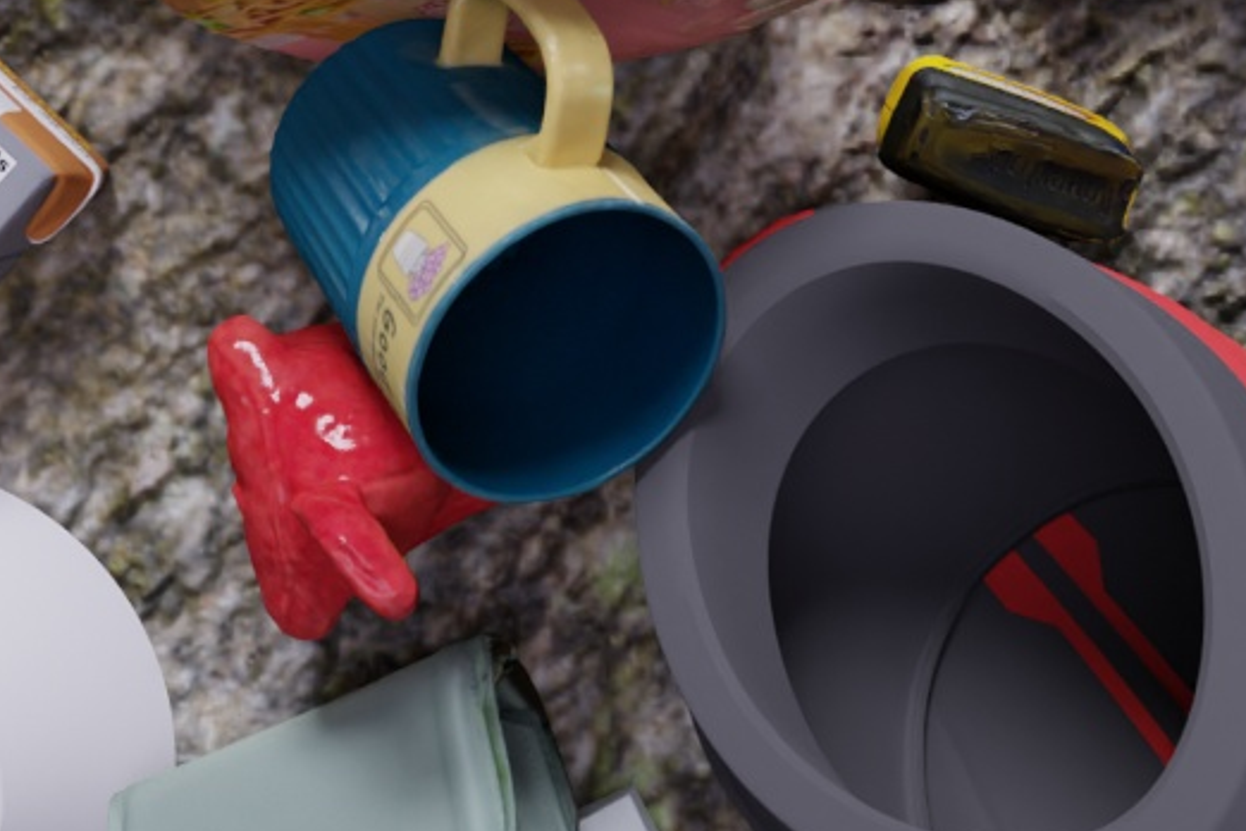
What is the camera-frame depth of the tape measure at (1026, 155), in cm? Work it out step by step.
Edges: (882, 103), (1134, 199)
True size parallel to the image plane: about 7.2 cm
Size in the image = sqrt((1134 - 882)^2 + (199 - 103)^2) = 270 px
Focal length: about 2190 px
Distance from the camera = focal length * true size / size in the image = 2190 * 7.2 / 270 = 58.4 cm
